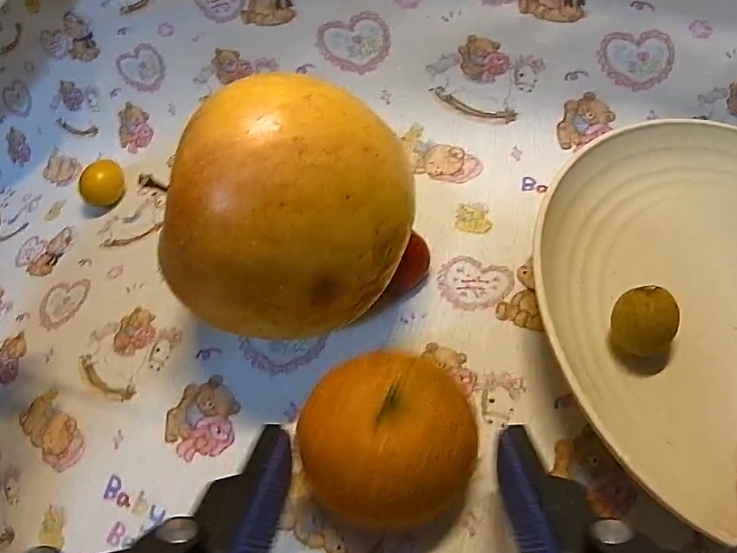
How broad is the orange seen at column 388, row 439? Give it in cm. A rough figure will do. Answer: 4 cm.
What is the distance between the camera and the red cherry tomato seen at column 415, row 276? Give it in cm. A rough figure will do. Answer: 18 cm.
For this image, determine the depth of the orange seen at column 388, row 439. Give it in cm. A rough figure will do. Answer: 11 cm.
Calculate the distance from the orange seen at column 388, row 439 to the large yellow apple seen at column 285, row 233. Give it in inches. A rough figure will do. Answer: 2 in.
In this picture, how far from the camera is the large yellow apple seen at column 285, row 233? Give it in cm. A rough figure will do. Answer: 12 cm.
